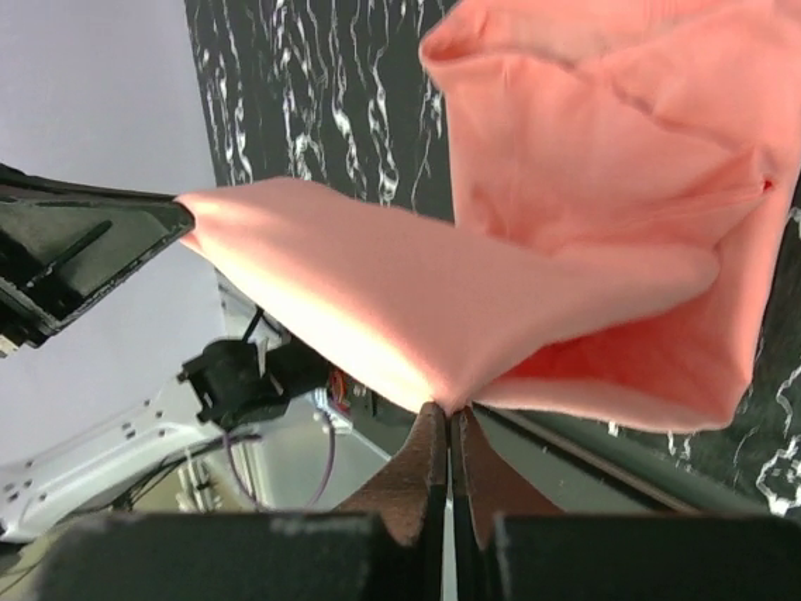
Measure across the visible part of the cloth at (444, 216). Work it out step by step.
Real size ≈ 27.3 cm
Edges: (194, 216), (786, 216)
Apparent size = 786 − 194 = 592 px
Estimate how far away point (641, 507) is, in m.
0.372
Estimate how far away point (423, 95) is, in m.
0.403
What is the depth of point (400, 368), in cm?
15.9
